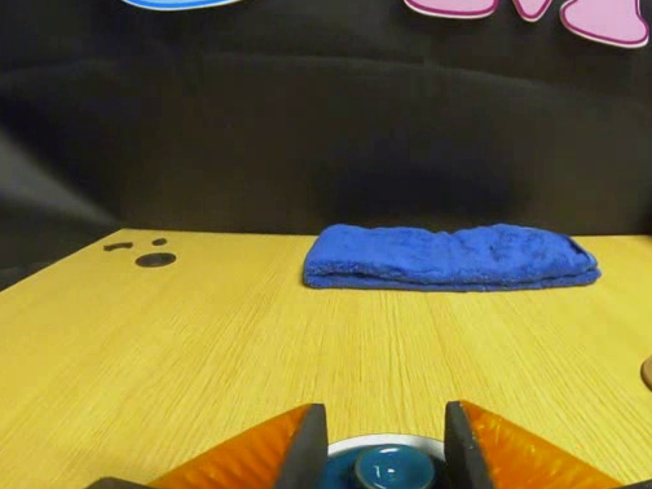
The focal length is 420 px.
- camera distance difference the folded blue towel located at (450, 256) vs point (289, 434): 0.379 metres
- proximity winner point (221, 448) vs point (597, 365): point (221, 448)
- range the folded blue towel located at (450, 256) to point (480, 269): 0.054 metres
